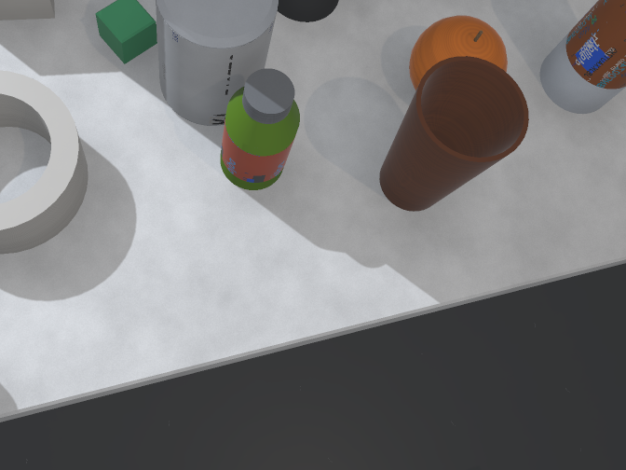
Would the block located at 127,29 be more than 30 in from the camera in this shot? Answer yes or no. No.
Work out how far the can located at 210,52 is from the camera's viewpoint. Give it in inches. Around 16.0 in.
What is the direct line distance between the block located at 127,29 and the point at 237,221? Give it in inches. Around 6.1 in.
How far is the bottle located at 259,130 from the point at 518,366? Give it in inches. Around 38.1 in.
Where along the depth axis is the bottle located at 259,130, counting from the camera? Give it in inches. Around 16.4 in.
